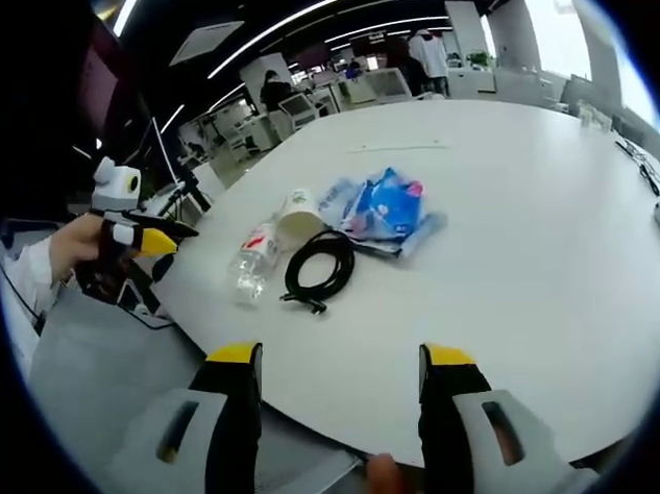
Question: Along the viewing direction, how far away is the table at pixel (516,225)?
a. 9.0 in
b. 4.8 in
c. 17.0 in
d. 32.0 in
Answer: a. 9.0 in

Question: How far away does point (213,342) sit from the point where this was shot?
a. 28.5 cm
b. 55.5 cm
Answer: a. 28.5 cm

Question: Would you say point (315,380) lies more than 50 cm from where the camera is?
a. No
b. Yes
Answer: a. No

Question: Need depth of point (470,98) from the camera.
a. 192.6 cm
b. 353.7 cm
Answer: a. 192.6 cm

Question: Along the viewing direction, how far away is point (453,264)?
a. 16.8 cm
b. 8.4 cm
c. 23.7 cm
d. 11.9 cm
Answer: c. 23.7 cm

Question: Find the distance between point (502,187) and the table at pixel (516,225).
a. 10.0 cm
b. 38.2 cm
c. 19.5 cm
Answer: a. 10.0 cm

